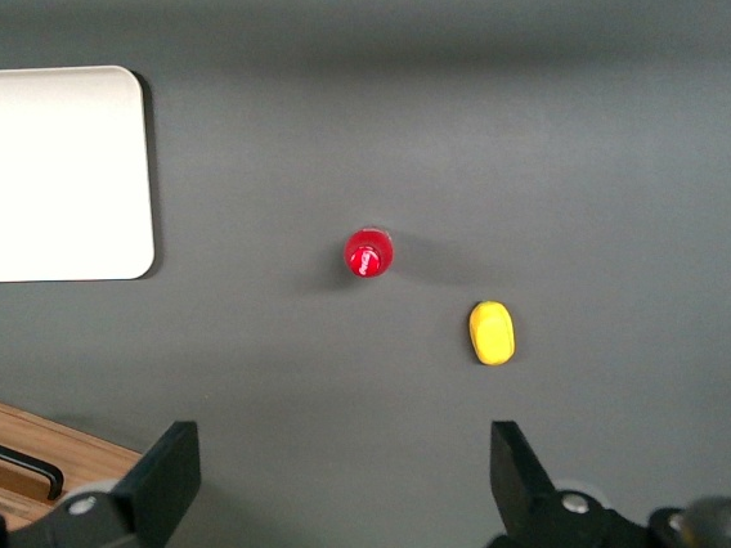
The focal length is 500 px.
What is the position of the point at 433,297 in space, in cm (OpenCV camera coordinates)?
(8.6, 3.0, 63.2)

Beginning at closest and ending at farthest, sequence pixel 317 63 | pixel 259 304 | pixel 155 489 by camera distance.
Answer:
pixel 155 489
pixel 317 63
pixel 259 304

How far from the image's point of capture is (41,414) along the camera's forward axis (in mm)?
677

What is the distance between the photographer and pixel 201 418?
0.668 meters

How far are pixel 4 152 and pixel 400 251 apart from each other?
0.522 metres

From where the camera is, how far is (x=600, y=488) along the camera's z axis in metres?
0.659

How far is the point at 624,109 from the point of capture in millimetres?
590

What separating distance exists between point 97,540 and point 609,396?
0.669m

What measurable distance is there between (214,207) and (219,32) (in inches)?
8.43

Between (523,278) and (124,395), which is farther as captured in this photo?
(124,395)

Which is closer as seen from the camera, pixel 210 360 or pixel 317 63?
pixel 317 63

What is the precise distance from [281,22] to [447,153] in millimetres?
258

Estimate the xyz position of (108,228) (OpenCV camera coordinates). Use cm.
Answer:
(-33.0, -5.9, 63.6)

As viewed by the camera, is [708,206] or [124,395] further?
[124,395]

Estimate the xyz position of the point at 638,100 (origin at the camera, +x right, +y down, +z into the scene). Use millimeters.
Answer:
(331, -210, 588)

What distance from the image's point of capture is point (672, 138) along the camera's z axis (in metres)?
0.593

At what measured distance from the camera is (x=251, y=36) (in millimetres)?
596

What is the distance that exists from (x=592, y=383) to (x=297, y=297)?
39.6 cm

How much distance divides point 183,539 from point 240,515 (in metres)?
0.090

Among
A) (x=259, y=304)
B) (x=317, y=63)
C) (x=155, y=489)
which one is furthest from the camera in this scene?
(x=259, y=304)

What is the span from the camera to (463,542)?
677 mm

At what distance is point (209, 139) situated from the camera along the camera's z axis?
2.019ft

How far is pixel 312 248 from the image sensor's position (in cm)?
62.9
